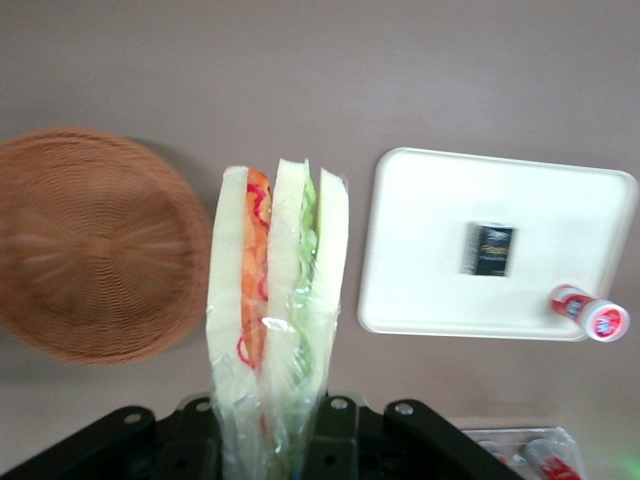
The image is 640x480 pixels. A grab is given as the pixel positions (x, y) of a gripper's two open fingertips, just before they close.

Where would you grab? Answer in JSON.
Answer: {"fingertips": [[483, 278], [497, 218]]}

